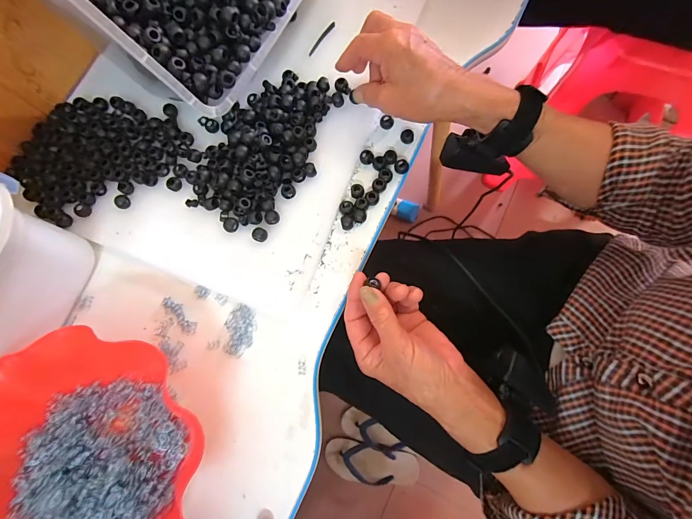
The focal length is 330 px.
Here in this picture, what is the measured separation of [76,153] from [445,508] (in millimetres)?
1051

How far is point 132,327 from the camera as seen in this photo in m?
0.352

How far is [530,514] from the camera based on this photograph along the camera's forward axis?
0.278 meters

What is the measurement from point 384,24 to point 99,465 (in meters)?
0.490

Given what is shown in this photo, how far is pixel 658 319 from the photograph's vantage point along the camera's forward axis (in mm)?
277

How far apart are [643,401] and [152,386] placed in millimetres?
424

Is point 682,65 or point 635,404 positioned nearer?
point 635,404

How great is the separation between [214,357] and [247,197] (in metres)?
0.166

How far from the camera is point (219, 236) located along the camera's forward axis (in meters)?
0.353

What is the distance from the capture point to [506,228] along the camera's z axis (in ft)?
3.232

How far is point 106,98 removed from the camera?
16.16 inches

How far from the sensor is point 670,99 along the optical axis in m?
0.617

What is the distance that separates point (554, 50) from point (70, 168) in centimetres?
116.0

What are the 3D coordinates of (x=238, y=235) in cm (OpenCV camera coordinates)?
(-11.3, -2.5, 35.0)

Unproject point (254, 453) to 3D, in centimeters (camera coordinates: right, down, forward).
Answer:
(-8.6, 18.1, 30.9)

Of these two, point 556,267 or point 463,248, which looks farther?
point 463,248

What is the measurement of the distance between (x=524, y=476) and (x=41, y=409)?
44.3 centimetres

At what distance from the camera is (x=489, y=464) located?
0.284m

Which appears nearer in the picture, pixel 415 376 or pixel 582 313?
pixel 415 376

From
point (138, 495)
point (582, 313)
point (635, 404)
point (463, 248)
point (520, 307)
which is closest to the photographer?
point (635, 404)

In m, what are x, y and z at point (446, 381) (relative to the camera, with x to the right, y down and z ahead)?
(0.084, 0.102, 0.275)

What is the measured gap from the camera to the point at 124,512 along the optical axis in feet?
0.927

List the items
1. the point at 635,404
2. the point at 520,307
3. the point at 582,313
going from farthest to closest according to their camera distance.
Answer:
the point at 520,307 > the point at 582,313 > the point at 635,404
